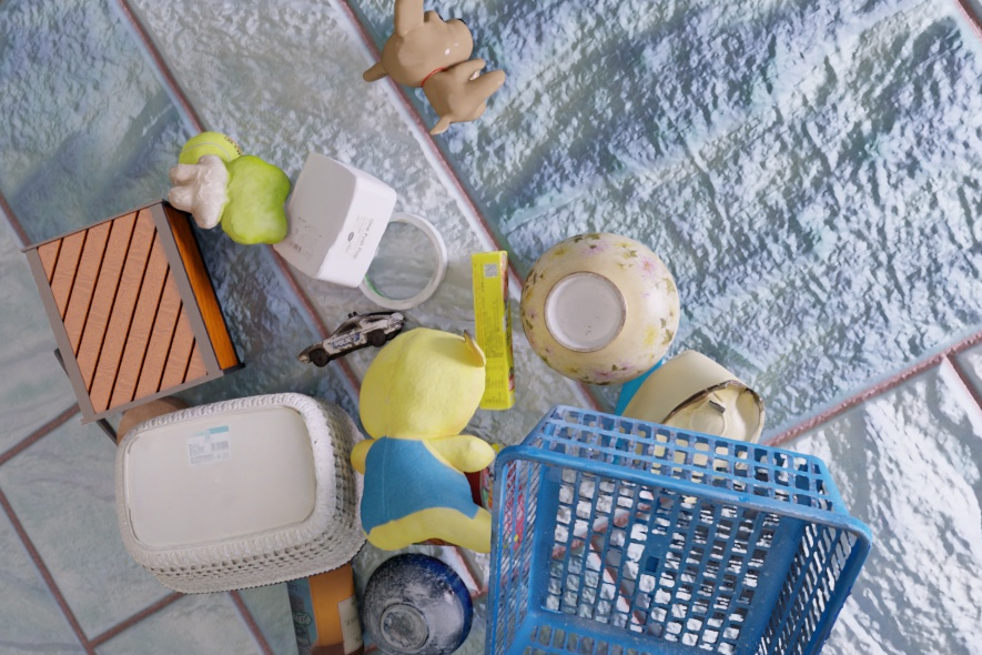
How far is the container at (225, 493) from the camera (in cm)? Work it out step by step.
Edges: (115, 493), (360, 493)
Physical span ≈ 23.6 cm
Span in the image = 360 − 115 = 245 px
Focal length ≈ 1020 px
Distance = focal length × physical span / span in the image = 1020 × 23.6 / 245 = 98.3 cm
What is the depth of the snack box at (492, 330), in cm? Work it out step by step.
Edges: (488, 251), (498, 410)
Physical span ≈ 15.1 cm
Span in the image = √((498 − 488)² + (410 − 251)²) = 159 px
Distance = focal length × physical span / span in the image = 1020 × 15.1 / 159 = 96.9 cm
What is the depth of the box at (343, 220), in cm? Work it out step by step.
Edges: (358, 168), (313, 278)
Physical span ≈ 11.5 cm
Span in the image = √((358 − 313)² + (278 − 168)²) = 119 px
Distance = focal length × physical span / span in the image = 1020 × 11.5 / 119 = 98.6 cm
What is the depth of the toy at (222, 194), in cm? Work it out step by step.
Edges: (168, 197), (288, 197)
Physical span ≈ 11.3 cm
Span in the image = 288 − 168 = 120 px
Distance = focal length × physical span / span in the image = 1020 × 11.3 / 120 = 96.0 cm
